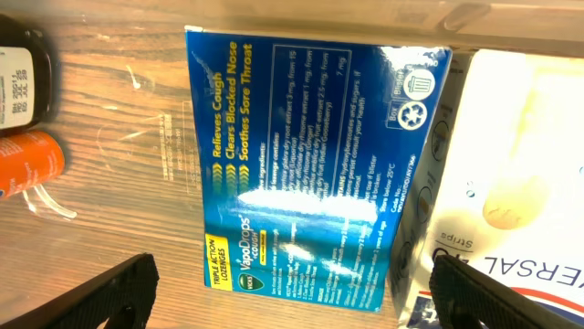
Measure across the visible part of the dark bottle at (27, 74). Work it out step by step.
Real size ≈ 4.7 cm
Endpoints: (27, 27), (27, 128)
Size in the image = 128 - 27 = 101 px
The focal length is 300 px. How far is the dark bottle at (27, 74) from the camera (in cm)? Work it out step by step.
Depth = focal length * real size / size in the image = 300 * 4.7 / 101 = 14.0 cm
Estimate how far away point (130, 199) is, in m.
0.167
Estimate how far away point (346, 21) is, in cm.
12.4
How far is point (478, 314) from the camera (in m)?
0.072
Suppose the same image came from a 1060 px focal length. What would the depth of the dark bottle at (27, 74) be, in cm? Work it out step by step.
Depth = focal length * real size / size in the image = 1060 * 4.7 / 101 = 49.3 cm
